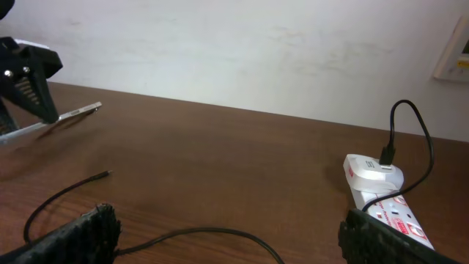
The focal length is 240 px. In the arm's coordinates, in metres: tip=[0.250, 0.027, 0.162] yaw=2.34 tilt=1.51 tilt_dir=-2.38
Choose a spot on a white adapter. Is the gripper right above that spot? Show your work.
White adapter: pixel (375, 174)
Going straight down, the gripper lands: below the picture
Offset right in the picture ≈ 0.206 m
Offset up in the picture ≈ 0.194 m
Picture right, in the arm's axes = (cos(yaw), sin(yaw)) = (cos(2.34), sin(2.34)) = (-0.696, 0.718)
Picture up, in the arm's axes = (-sin(yaw), cos(yaw)) = (-0.718, -0.696)
Move = offset right × picture right + offset up × picture up = 0.206 × (-0.696, 0.718) + 0.194 × (-0.718, -0.696) = (-0.283, 0.013) m
Goal = tip + move = (0.250, 0.027) + (-0.283, 0.013) = (-0.033, 0.040) m
Distance to move = √((-0.283)² + 0.013²) = 0.283 m
Lined up (within 0.02 m)? 0.283 ≥ 0.02, so no
